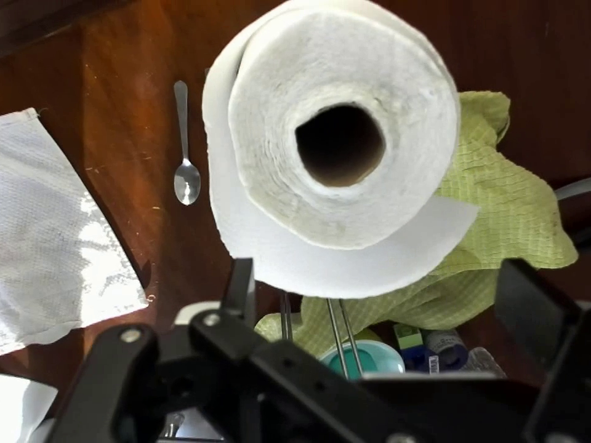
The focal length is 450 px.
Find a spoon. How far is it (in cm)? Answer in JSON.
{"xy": [186, 183], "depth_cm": 51.7}
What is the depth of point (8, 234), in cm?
53.0
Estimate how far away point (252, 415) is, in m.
0.098
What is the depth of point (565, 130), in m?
0.536
